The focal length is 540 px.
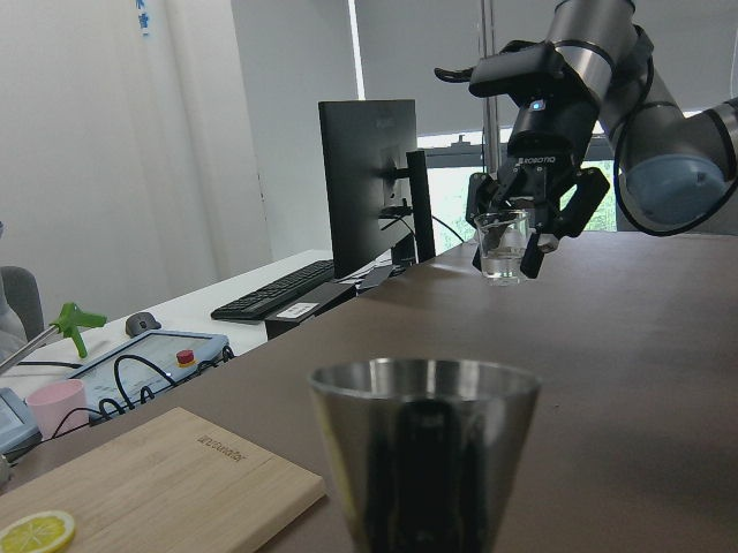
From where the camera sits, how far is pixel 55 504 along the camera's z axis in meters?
0.463

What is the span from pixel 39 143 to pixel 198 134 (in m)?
0.650

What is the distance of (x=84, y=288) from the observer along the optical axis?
244.6 cm

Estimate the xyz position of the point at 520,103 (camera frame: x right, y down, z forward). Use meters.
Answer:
(0.142, -0.166, 0.503)

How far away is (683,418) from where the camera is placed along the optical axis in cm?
51.3

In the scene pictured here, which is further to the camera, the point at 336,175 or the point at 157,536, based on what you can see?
the point at 336,175

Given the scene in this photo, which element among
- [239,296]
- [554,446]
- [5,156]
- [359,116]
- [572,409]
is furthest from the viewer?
[5,156]

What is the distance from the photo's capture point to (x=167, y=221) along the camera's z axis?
2646mm

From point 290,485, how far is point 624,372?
396 mm

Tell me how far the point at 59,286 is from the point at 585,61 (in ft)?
8.029

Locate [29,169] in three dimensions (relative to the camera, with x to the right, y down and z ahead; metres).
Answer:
(-1.423, -0.459, 2.236)

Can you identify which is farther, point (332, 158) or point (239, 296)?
point (239, 296)

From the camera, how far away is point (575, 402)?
1.838 feet

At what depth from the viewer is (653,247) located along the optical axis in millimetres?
1081

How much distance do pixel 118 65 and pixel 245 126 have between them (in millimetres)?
739

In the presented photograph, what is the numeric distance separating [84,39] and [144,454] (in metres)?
2.435

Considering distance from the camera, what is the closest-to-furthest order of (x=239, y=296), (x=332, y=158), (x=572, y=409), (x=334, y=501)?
(x=334, y=501), (x=572, y=409), (x=332, y=158), (x=239, y=296)

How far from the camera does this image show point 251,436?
0.565 m

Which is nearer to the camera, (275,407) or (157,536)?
(157,536)

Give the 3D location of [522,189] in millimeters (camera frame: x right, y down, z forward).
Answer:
(143, -84, 499)

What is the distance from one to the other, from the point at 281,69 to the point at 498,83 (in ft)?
6.992

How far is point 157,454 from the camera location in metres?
0.521

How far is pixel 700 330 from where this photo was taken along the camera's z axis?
693 mm
